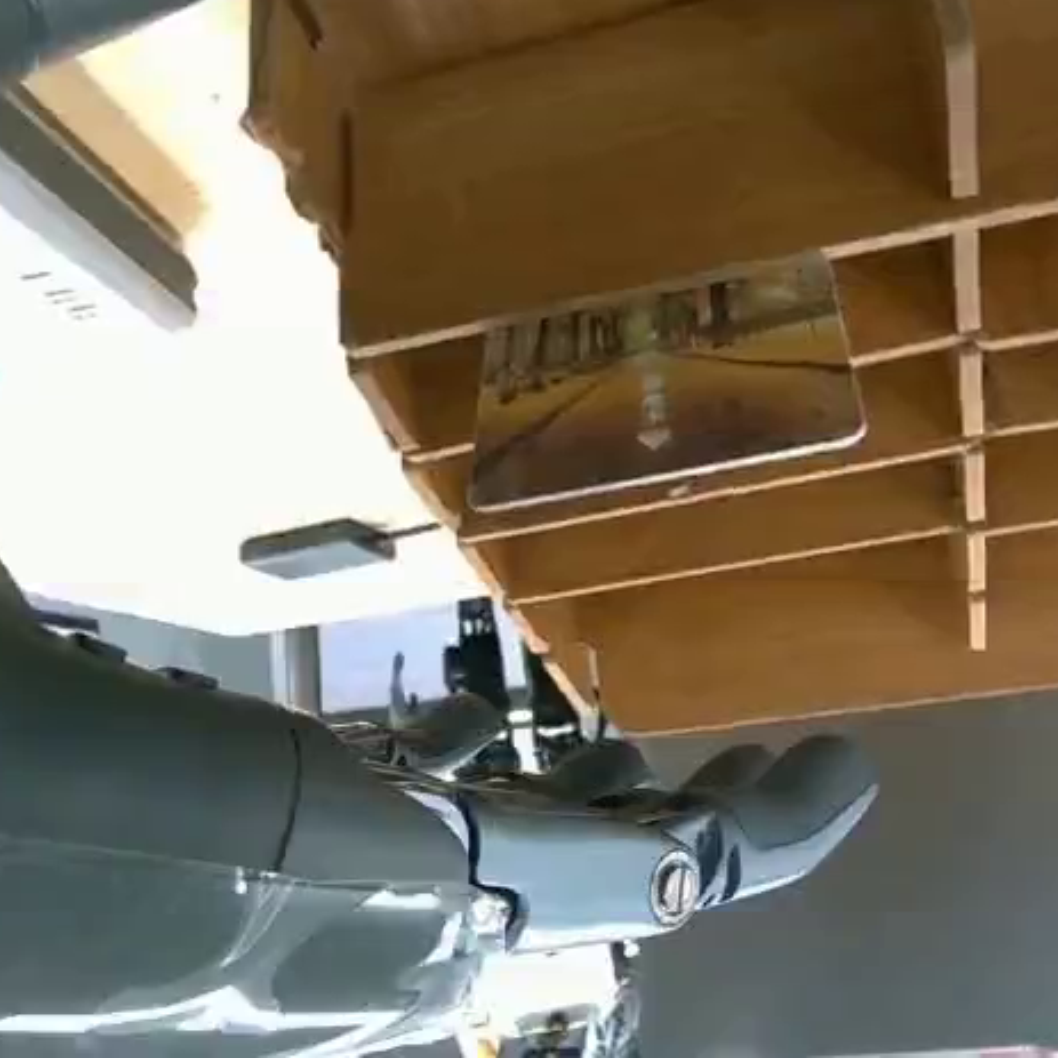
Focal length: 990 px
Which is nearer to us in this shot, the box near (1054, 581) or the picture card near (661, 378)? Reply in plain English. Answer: Looking at the box near (1054, 581) and the picture card near (661, 378), what sits nearer the lens is the picture card.
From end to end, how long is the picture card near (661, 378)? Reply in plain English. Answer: Along its longest axis, the picture card near (661, 378) measures 5 cm.
